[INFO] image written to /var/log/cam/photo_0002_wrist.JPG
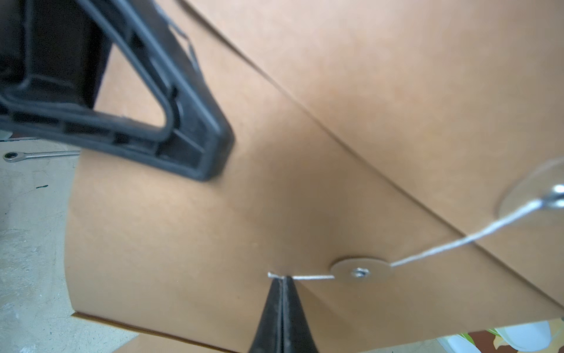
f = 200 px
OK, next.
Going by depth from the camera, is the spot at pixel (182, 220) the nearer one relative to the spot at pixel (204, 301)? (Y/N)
Y
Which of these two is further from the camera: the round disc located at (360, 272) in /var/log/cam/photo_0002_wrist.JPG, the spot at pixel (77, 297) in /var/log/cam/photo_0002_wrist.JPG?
spot at pixel (77, 297) in /var/log/cam/photo_0002_wrist.JPG
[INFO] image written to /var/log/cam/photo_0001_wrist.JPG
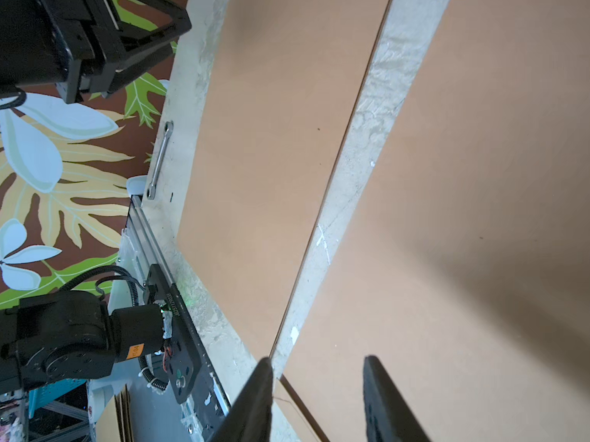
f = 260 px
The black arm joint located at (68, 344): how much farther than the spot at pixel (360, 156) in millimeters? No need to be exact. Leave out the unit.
116
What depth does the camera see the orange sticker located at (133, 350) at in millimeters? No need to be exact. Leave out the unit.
348
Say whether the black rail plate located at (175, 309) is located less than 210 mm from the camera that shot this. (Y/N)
N
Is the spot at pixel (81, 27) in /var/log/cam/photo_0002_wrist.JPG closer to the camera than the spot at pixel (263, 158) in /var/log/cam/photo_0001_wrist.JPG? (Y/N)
Y
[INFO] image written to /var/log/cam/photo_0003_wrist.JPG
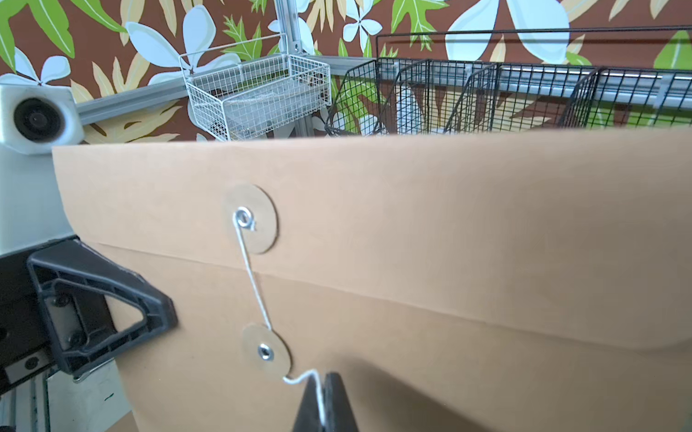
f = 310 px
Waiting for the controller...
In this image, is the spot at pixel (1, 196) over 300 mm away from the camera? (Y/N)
N
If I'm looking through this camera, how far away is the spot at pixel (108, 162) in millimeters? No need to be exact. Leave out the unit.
126
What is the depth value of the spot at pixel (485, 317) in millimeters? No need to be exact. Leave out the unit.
78
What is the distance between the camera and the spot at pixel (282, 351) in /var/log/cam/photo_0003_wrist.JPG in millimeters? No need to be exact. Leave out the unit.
118
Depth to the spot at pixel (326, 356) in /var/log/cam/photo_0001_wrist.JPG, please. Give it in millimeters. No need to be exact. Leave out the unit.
192
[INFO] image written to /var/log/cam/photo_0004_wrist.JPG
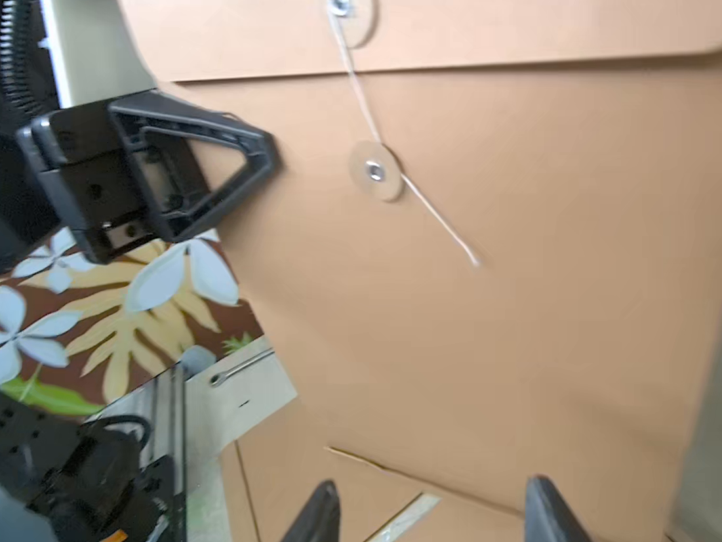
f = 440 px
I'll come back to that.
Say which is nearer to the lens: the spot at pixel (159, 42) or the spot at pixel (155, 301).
spot at pixel (159, 42)
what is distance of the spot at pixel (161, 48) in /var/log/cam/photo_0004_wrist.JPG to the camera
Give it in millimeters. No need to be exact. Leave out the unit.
200
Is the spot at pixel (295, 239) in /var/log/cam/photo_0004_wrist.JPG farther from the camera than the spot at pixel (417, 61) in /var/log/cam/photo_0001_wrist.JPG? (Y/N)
Y
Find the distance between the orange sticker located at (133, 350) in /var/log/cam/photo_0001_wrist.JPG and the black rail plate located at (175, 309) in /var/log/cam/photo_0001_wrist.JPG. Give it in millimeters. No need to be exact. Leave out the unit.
63
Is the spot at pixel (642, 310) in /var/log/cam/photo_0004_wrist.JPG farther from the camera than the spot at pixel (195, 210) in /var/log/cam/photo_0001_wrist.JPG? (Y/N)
N
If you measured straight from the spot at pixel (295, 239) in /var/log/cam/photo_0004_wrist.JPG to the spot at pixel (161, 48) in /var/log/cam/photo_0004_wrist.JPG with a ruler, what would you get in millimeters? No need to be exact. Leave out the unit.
93
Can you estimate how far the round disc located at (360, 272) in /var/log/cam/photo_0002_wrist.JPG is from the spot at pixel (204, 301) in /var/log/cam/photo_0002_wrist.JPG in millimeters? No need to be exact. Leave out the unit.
91
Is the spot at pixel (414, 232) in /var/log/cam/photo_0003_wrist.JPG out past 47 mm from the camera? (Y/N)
Y
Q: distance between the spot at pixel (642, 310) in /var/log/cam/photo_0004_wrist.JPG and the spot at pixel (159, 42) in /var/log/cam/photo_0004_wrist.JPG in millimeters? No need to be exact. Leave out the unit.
216
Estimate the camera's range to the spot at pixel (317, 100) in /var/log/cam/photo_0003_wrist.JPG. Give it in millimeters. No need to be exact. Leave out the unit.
684
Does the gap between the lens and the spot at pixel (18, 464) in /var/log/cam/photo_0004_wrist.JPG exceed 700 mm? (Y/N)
N
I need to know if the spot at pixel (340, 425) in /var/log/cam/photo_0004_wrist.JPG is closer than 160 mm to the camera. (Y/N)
N
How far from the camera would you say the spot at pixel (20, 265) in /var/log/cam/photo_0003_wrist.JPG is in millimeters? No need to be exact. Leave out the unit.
140
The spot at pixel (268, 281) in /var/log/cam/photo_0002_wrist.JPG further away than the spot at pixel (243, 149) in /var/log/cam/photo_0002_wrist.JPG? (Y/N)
Y
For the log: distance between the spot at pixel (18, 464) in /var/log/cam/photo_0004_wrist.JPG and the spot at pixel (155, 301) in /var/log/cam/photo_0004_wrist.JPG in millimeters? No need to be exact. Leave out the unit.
353
